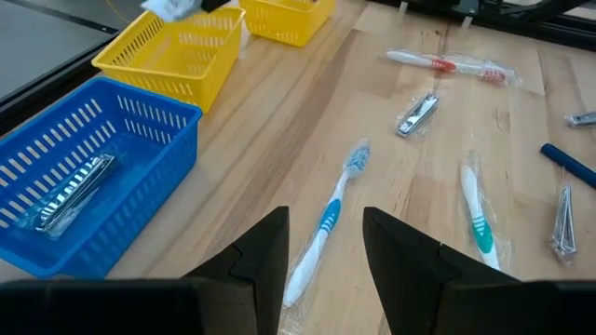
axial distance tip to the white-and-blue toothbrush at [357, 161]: 18 cm
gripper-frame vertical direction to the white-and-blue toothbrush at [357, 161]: down
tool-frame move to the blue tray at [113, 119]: left 19 cm; up 0 cm; forward 18 cm
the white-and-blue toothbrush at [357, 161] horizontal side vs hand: right
